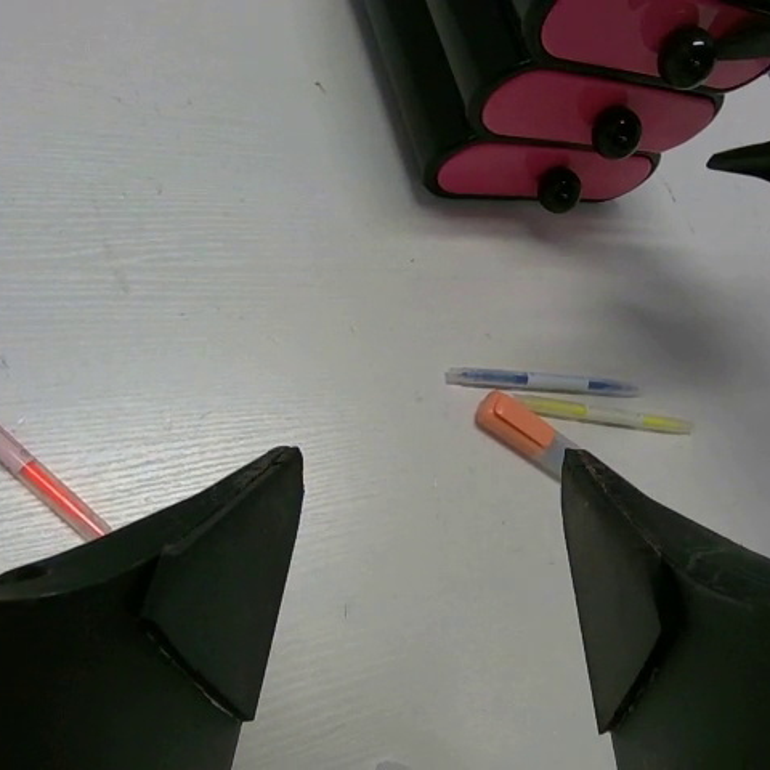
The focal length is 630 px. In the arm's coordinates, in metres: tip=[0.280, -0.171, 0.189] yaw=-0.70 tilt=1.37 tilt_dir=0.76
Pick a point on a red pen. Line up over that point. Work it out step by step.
Red pen: pixel (29, 466)
Where the gripper would land: (259, 577)
Gap right in the picture: about -0.101 m
Gap up in the picture: about 0.036 m
Picture right, in the arm's axes = (cos(yaw), sin(yaw)) = (cos(-0.70), sin(-0.70)) = (0.765, -0.644)
Picture up, in the arm's axes = (-sin(yaw), cos(yaw)) = (0.644, 0.765)
Move = gap right * picture right + gap up * picture up = -0.101 * (0.765, -0.644) + 0.036 * (0.644, 0.765) = (-0.054, 0.093) m
Target = tip + move = (0.280, -0.171) + (-0.054, 0.093) = (0.226, -0.078) m
Length of the move = sqrt((-0.054)^2 + 0.093^2) = 0.108 m
Lined up before moving (within 0.02 m)? 0.108 >= 0.02, so no
